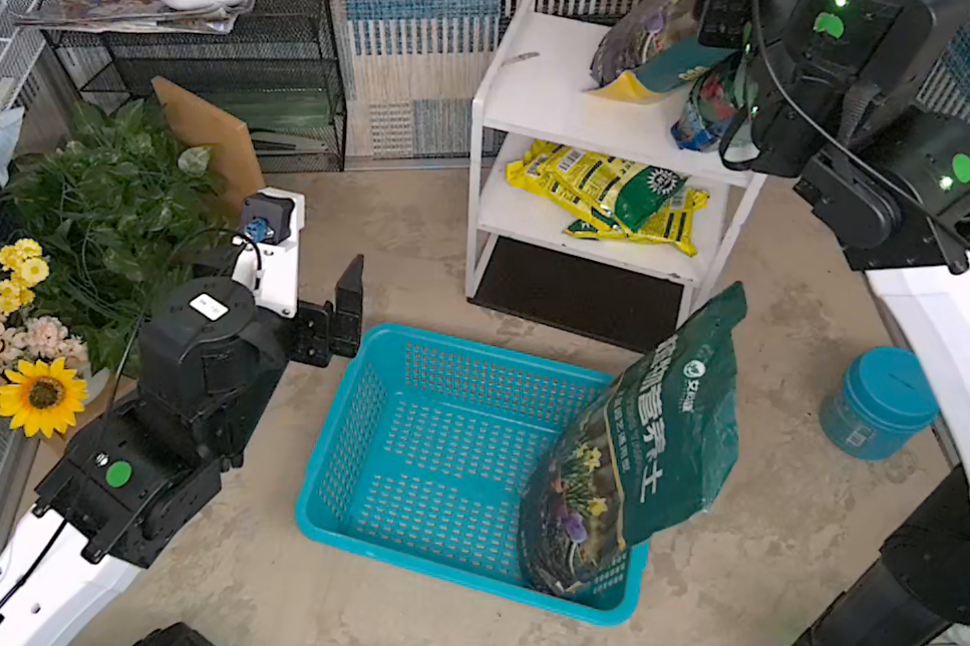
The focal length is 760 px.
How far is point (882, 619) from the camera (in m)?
0.566
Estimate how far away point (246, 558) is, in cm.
85.4
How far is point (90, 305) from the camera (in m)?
0.811
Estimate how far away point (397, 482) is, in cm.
90.2
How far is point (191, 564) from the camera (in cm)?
84.9
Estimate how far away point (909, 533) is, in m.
0.486
